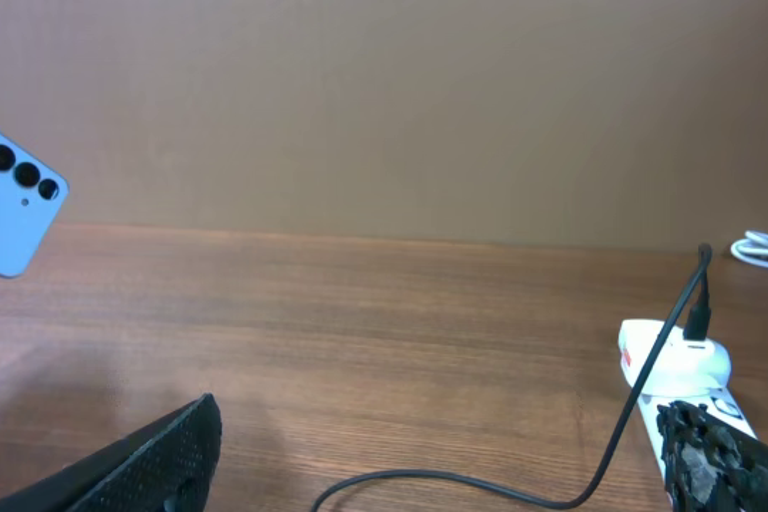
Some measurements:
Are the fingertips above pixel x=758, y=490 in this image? Yes.
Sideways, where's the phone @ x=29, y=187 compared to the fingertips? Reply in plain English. Lining my fingers up with the phone @ x=29, y=187 takes a sideways move of 24.5 centimeters to the left.
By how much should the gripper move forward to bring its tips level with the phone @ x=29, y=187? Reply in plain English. The approach-axis offset between the TCP and the phone @ x=29, y=187 is 18.7 centimeters.
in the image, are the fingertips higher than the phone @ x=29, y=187 No.
